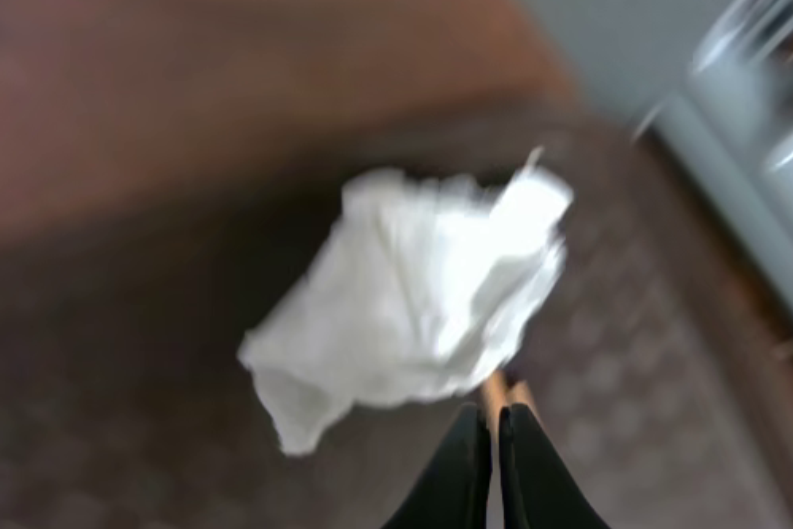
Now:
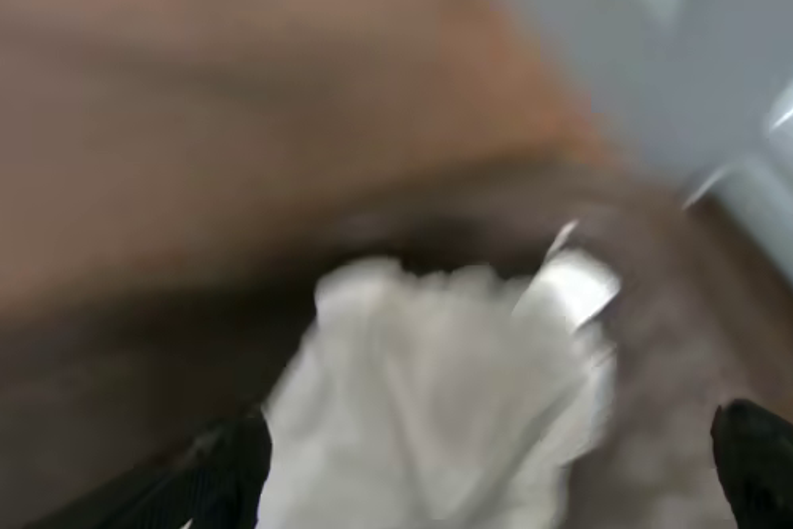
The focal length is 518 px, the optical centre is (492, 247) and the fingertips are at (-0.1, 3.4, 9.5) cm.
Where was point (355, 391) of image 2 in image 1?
[373, 266]
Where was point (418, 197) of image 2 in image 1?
[419, 125]
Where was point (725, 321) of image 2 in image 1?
[654, 229]
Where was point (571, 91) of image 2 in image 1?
[545, 43]
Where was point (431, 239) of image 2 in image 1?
[429, 156]
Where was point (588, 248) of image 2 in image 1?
[551, 168]
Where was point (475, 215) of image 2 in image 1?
[465, 138]
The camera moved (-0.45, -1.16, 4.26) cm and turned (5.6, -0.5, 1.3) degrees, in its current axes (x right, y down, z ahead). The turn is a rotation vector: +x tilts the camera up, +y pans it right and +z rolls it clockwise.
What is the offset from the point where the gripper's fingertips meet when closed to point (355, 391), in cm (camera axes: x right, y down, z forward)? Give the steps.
In image 1: (373, 266)
Lens distortion: small
With the camera's turn undone = (373, 266) rotated by (-5.6, 0.5, -1.3) degrees = (378, 320)
Shift in y = 320 − 391 = -71 px
Pixels from centre = 320 − 247 = 73 px
Depth = (focal length × move down − pixels from centre × move ahead) / shift = (518 × (-1.16) − 73 × 4.26) / (-71) = (-600.88 − 310.98) / (-71) = -911.86 / (-71) = 12.8 cm
Right of the camera = (x − centre x) × depth / focal length = (355 − 492) × 12.8 / 518 = -3.4 cm
Down from the camera = (y − centre y) × depth / focal length = (391 − 247) × 12.8 / 518 = 3.6 cm
From the fingertips = (right, down, depth) − fingertips = (-3.4, 3.6, 12.8) − (-0.1, 3.4, 9.5) = (-3.3, 0.2, 3.3) cm
Between the fingers? no
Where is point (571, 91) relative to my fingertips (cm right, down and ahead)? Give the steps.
In image 1: (545, 43)
Lens distortion: small
With the camera's turn undone = (545, 43) rotated by (-5.6, 0.5, -1.3) degrees = (544, 98)
Shift in x = 544 − 571 = -27 px
Pixels from centre = 544 − 492 = 52 px
Depth = (focal length × move right − pixels from centre × move ahead) / shift = (518 × (-0.45) − 52 × 4.26) / (-27) = (-233.1 − 221.52) / (-27) = -454.62 / (-27) = 16.8 cm
Right of the camera = (x − centre x) × depth / focal length = (571 − 492) × 16.8 / 518 = 2.6 cm
Down from the camera = (y − centre y) × depth / focal length = (91 − 247) × 16.8 / 518 = -5.1 cm
From the fingertips = (right, down, depth) − fingertips = (2.6, -5.1, 16.8) − (-0.1, 3.4, 9.5) = (2.7, -8.5, 7.3) cm
Between the fingers? no
